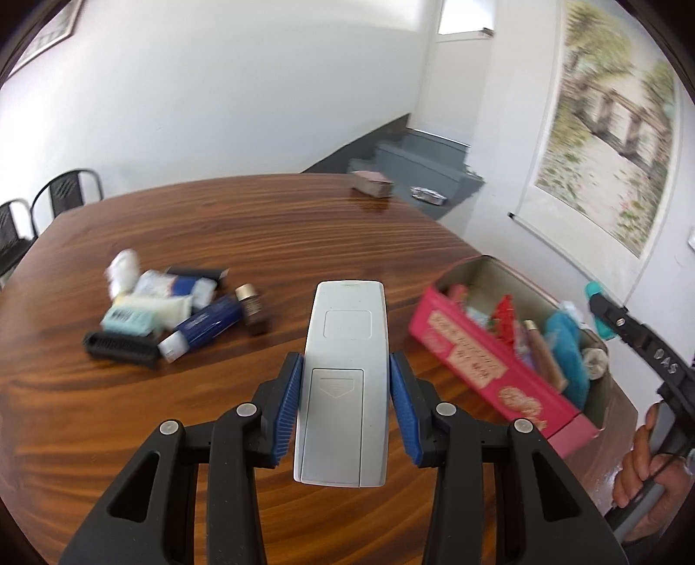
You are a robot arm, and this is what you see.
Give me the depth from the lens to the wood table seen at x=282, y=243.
39.3 centimetres
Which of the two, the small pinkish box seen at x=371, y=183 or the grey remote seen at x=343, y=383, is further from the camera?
the small pinkish box
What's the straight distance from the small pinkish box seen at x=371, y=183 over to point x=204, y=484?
66.9 centimetres
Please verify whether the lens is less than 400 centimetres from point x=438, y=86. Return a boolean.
true
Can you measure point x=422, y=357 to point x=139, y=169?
201.8 centimetres
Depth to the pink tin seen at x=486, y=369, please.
21.4 centimetres
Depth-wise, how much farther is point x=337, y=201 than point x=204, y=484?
44.8 centimetres
